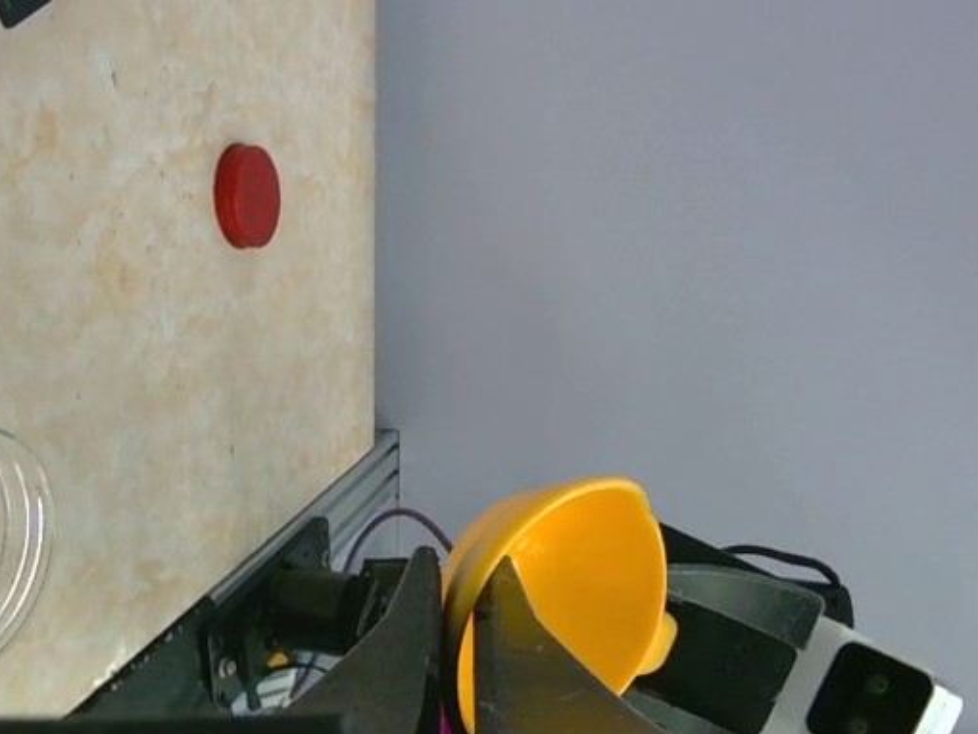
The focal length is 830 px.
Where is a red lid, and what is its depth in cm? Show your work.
Location: (248, 195)
Opposite edges: (246, 143), (246, 248)
Size in pixels = 248 - 143 = 105 px
Physical size ~ 6.3 cm
Distance = focal length * physical size / size in pixels = 830 * 6.3 / 105 = 49.8 cm
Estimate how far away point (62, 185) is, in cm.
37.2
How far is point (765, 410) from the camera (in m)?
0.794
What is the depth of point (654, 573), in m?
0.167
